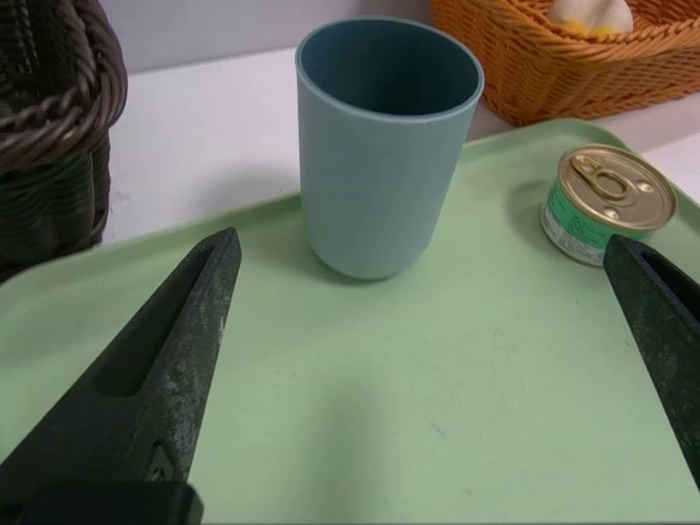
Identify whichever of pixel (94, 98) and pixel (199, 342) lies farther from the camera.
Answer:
pixel (94, 98)
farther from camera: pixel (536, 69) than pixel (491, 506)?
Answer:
Yep.
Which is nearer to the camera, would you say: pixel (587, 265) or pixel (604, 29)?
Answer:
pixel (587, 265)
